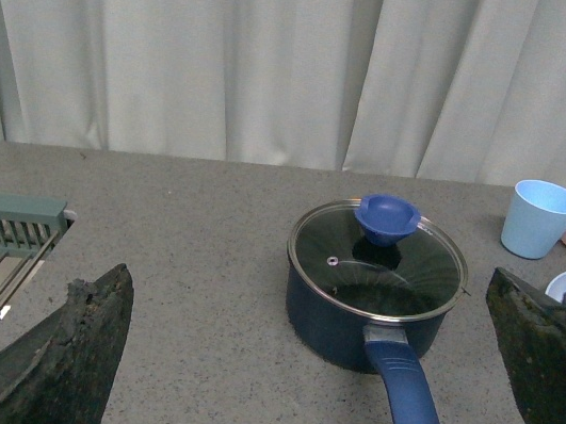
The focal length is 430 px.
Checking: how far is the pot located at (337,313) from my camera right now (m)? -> 0.359 meters
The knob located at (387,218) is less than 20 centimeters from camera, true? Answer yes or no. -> no
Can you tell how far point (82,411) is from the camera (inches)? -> 3.1 inches
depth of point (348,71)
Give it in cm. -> 62.5 centimeters
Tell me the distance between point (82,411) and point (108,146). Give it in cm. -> 71.0 centimeters
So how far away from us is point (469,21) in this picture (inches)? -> 22.8 inches
